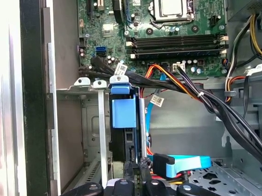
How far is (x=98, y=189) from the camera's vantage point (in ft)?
0.335

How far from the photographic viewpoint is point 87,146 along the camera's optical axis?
1.044 ft

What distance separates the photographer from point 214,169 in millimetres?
291

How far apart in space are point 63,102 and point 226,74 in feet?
0.850

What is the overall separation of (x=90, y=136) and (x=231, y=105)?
0.236m

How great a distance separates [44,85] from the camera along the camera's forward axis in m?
0.153

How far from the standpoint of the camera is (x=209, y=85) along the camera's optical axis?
0.314 m

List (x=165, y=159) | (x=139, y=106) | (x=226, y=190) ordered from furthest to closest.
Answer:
(x=226, y=190) → (x=139, y=106) → (x=165, y=159)

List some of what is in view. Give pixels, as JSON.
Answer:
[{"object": "blue data cable", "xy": [185, 163]}]

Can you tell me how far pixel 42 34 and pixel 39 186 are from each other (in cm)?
13.1

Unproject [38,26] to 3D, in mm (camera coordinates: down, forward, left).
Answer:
(-61, 152, 78)

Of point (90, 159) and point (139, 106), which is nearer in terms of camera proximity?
point (139, 106)

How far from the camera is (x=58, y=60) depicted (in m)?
0.216

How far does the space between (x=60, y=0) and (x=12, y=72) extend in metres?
0.180

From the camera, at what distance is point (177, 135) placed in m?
0.323

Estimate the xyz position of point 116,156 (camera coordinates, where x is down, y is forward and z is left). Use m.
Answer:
(0.056, 0.172, 0.014)

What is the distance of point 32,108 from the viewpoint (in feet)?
0.496

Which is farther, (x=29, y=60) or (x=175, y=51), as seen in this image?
(x=175, y=51)
